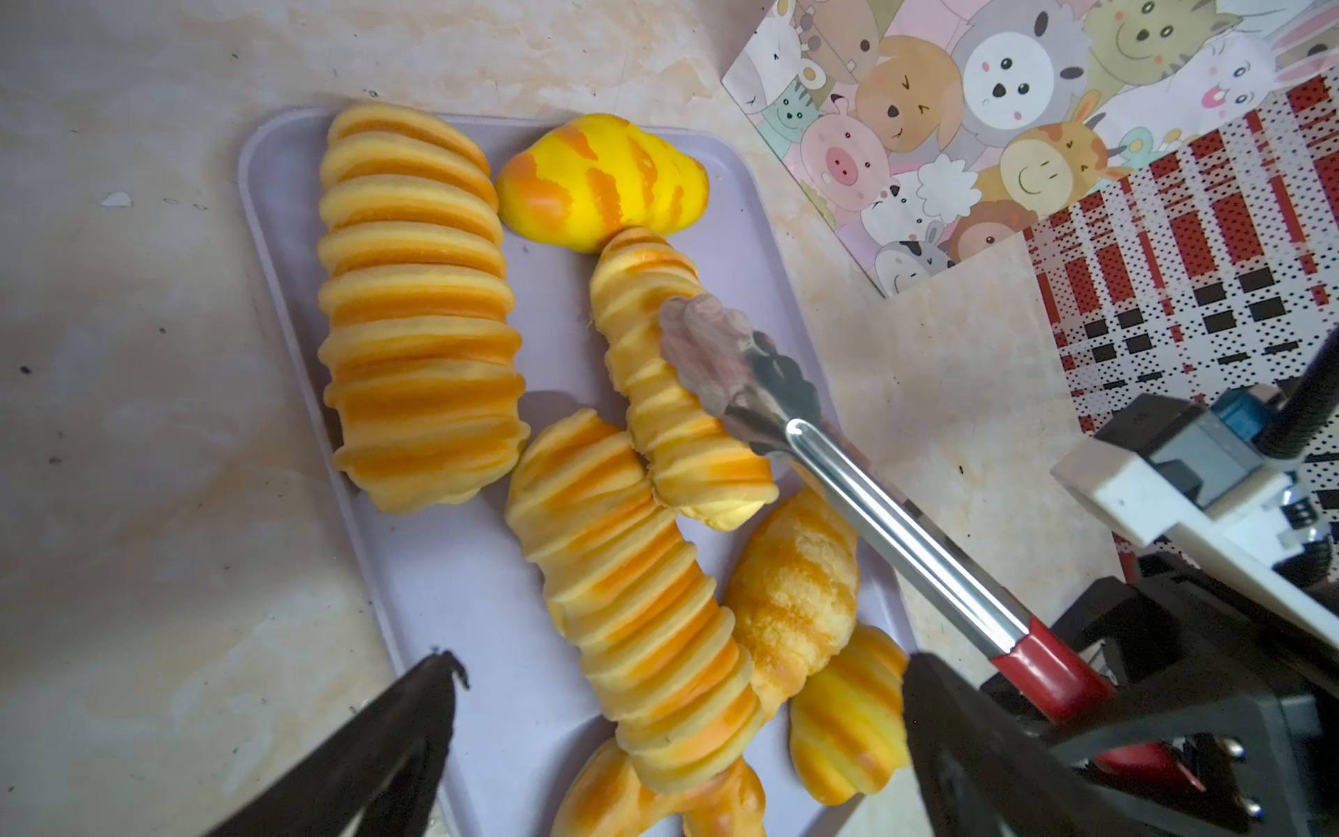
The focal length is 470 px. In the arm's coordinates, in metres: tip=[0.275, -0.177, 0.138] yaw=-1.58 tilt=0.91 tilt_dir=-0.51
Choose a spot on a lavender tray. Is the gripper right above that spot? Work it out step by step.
Lavender tray: pixel (448, 579)
Where the gripper would land: (514, 625)
Gap right in the image: about -0.027 m
Gap up in the image: about 0.018 m
Image right, in the arm's axes = (cos(yaw), sin(yaw)) = (cos(-1.58), sin(-1.58)) = (-0.009, -1.000)
Image up, in the arm's axes = (-sin(yaw), cos(yaw)) = (1.000, -0.009)
Move = gap right * image right + gap up * image up = -0.027 * (-0.009, -1.000) + 0.018 * (1.000, -0.009) = (0.018, 0.027) m
New position = tip + move = (0.275, -0.177) + (0.018, 0.027) = (0.293, -0.150) m
Distance to move = sqrt(0.018^2 + 0.027^2) = 0.032 m
Lined up (within 0.02 m)? 0.032 >= 0.02, so no
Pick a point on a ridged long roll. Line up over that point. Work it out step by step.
Ridged long roll: pixel (674, 448)
Where the gripper would land: (514, 625)
Gap right in the image: about 0.047 m
Gap up in the image: about 0.066 m
Image right, in the arm's axes = (cos(yaw), sin(yaw)) = (cos(-1.58), sin(-1.58)) = (-0.009, -1.000)
Image up, in the arm's axes = (-sin(yaw), cos(yaw)) = (1.000, -0.009)
Move = gap right * image right + gap up * image up = 0.047 * (-0.009, -1.000) + 0.066 * (1.000, -0.009) = (0.066, -0.048) m
New position = tip + move = (0.275, -0.177) + (0.066, -0.048) = (0.341, -0.225) m
Distance to move = sqrt(0.066^2 + (-0.048)^2) = 0.082 m
Lined up already (within 0.02 m)? 0.082 >= 0.02, so no
